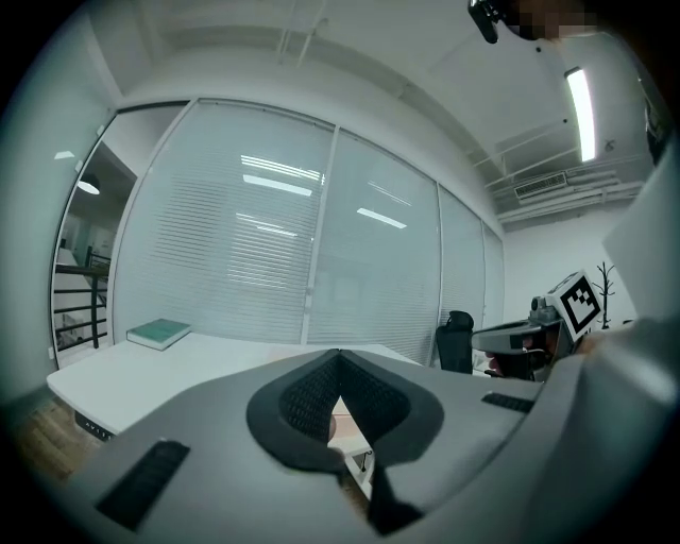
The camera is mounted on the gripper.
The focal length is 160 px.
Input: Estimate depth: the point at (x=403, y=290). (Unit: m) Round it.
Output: 1.06 meters
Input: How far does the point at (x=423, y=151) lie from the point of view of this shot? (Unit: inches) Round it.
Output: 53 inches
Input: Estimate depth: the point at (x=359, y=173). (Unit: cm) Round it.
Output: 100 centimeters
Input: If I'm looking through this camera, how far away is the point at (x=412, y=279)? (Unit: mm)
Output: 1104 millimeters
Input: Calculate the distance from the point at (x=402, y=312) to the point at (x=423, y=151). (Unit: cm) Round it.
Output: 165 centimeters
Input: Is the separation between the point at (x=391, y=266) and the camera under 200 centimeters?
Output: yes
